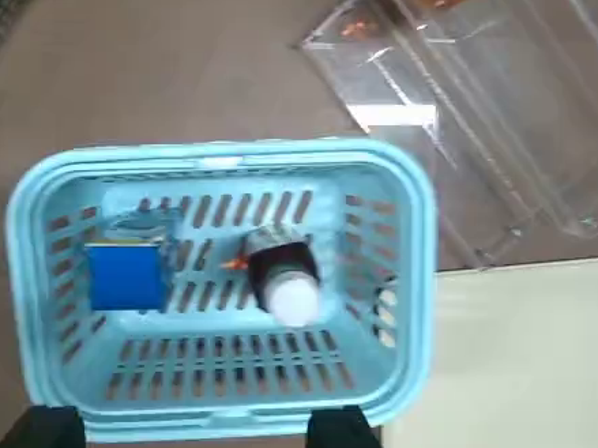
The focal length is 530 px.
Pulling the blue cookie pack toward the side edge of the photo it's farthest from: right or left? right
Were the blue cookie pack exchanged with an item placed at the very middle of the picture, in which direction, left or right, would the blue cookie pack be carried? right
